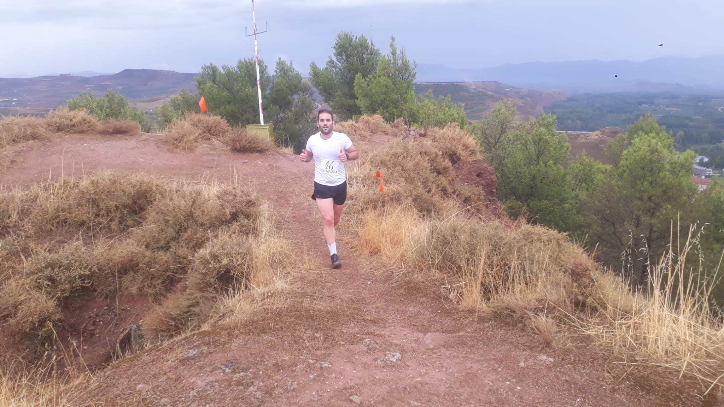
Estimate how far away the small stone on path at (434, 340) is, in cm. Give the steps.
Opposite edges: (421, 340), (448, 340)
Real size ~ 19.4 cm
Apparent size = 448 - 421 = 27 px
Focal length ~ 410 px
Distance = focal length * real size / apparent size = 410 * 19.4 / 27 = 294.6 cm
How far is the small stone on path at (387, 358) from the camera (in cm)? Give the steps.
Opposite edges: (377, 360), (401, 358)
Real size ~ 15.8 cm
Apparent size = sqrt((401 - 377)**2 + (360 - 358)**2) = 24 px
Distance = focal length * real size / apparent size = 410 * 15.8 / 24 = 269.9 cm
